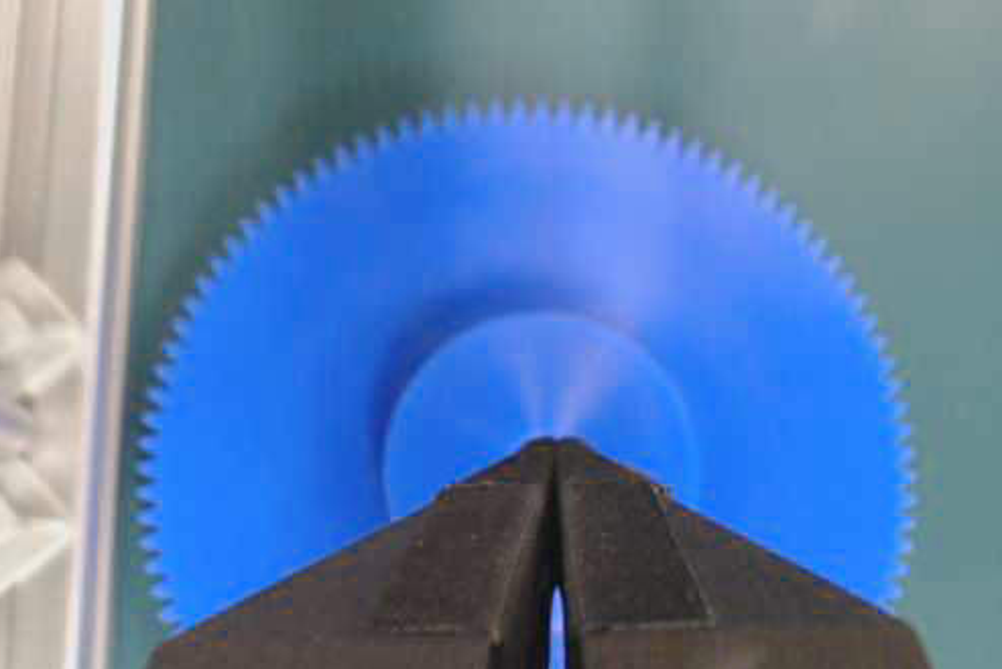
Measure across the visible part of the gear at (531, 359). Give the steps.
Actual size ≈ 15.1 cm
Edges: (157, 370), (880, 349)
Apparent size = √((880 − 157)² + (370 − 349)²) = 723 px
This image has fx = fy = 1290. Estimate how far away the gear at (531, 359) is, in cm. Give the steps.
Depth = focal length × actual size / apparent size = 1290 × 15.1 / 723 = 26.9 cm
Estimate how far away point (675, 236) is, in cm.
27.9
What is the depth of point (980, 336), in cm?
29.5
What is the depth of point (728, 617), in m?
0.100
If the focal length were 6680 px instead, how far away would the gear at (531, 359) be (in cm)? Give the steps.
Depth = focal length × actual size / apparent size = 6680 × 15.1 / 723 = 139.5 cm
